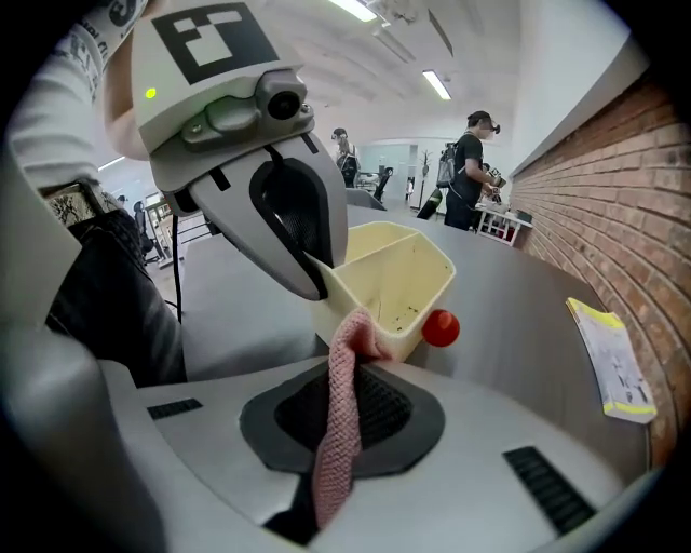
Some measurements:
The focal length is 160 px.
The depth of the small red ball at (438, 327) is 13cm.
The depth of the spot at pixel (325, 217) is 10cm.
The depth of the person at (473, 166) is 94cm.
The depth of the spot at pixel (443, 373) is 14cm.
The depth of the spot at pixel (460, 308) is 21cm.
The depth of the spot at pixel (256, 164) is 7cm.
